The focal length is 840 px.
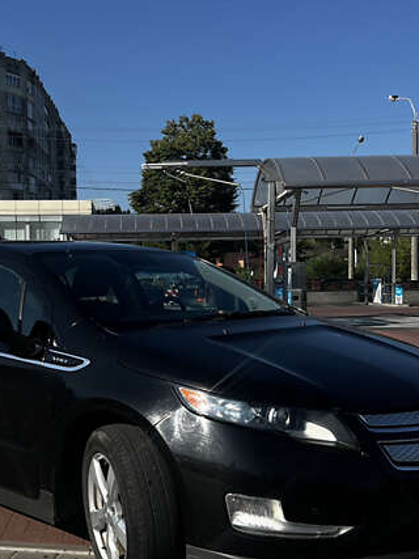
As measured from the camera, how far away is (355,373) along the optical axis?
11.3 ft

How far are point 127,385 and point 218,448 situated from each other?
487 millimetres

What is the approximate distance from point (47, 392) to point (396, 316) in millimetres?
28195

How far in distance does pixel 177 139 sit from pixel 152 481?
224 feet

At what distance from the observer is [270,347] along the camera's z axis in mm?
3657

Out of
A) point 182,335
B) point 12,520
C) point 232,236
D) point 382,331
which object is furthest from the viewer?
point 232,236

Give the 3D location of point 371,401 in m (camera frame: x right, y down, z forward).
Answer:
(0.62, 0.47, 3.25)

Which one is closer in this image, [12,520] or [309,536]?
[309,536]

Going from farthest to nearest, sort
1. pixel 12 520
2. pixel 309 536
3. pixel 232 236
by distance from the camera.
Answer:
pixel 232 236
pixel 12 520
pixel 309 536

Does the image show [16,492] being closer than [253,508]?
No

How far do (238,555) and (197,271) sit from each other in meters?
2.01

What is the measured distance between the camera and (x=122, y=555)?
3376 mm

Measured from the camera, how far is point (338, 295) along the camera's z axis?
149 feet

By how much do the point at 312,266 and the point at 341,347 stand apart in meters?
45.0

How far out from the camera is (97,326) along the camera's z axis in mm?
3690

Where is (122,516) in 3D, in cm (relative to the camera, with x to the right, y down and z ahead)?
(-35, 96, 332)

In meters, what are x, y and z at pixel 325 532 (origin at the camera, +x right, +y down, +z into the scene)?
(0.42, 0.92, 3.04)

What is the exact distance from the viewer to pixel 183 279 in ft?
15.0

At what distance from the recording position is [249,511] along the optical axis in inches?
120

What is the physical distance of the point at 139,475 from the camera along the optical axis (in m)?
3.19

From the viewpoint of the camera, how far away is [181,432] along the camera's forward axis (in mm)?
3143

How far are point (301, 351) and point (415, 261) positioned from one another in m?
44.7

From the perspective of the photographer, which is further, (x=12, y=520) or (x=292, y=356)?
(x=12, y=520)
